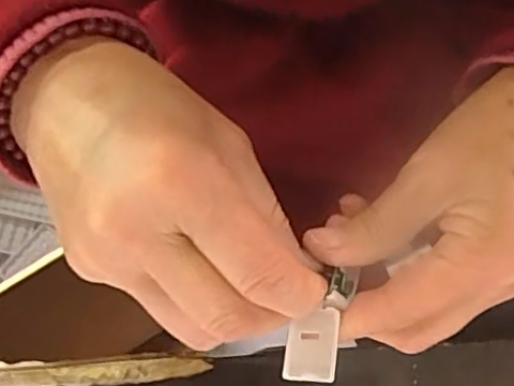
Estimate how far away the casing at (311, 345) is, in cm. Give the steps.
Opposite edges: (323, 306), (323, 383)
Actual size ≈ 2.9 cm
Apparent size = 383 − 306 = 77 px
Focal length ≈ 660 px
Depth = focal length × actual size ÷ apparent size = 660 × 2.9 ÷ 77 = 24.9 cm
